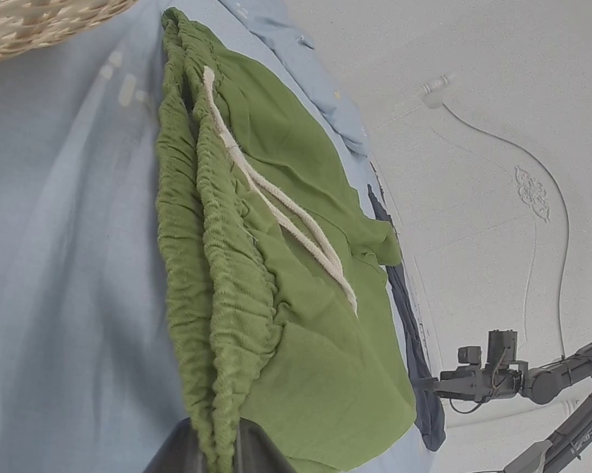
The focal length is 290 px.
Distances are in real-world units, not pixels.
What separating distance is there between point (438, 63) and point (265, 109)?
169.6 cm

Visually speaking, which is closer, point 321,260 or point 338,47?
point 321,260

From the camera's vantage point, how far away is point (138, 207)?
11.8 cm

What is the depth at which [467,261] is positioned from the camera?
0.989m

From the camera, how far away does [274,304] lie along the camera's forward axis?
0.353 feet

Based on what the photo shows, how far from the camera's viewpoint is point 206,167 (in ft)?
0.390

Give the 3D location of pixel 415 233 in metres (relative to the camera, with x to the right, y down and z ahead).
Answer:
(0.473, -0.020, 1.138)

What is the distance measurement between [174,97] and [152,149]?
32 millimetres

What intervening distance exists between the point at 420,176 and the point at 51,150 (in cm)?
130.2

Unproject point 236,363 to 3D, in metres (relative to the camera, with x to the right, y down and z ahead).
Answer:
(-0.017, 0.039, 0.080)

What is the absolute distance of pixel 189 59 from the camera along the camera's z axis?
6.43 inches

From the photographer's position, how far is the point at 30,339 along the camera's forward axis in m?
0.057

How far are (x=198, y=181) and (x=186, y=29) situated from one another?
168 mm

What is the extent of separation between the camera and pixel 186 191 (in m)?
0.114

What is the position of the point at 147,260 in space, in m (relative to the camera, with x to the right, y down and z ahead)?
(-0.063, 0.009, 0.112)

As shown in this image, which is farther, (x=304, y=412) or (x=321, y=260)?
(x=321, y=260)

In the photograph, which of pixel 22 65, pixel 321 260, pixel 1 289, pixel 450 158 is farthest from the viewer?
pixel 450 158

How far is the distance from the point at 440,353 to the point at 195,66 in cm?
106.2

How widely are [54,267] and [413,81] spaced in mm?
1791

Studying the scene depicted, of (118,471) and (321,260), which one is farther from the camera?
(321,260)

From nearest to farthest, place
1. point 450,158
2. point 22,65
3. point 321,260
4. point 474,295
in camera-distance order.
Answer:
point 22,65 → point 321,260 → point 474,295 → point 450,158

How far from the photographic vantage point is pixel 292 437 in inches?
4.12

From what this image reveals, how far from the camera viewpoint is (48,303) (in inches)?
2.63
